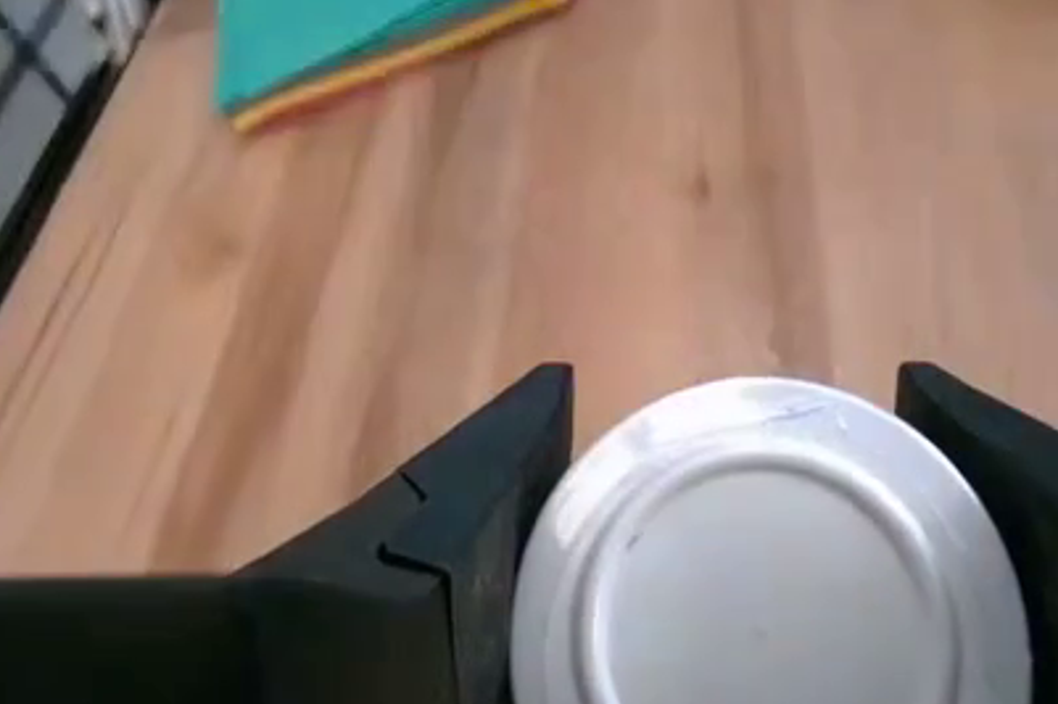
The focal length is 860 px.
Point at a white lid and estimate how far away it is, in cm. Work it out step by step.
Pixel: (766, 581)
Edge pixels: (526, 552), (1003, 552)
Apparent size = 1003 - 526 = 477 px
Physical size: about 4.1 cm
Depth = focal length * physical size / apparent size = 860 * 4.1 / 477 = 7.4 cm
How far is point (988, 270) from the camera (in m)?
0.209
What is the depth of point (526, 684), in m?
0.072
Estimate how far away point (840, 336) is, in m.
0.208
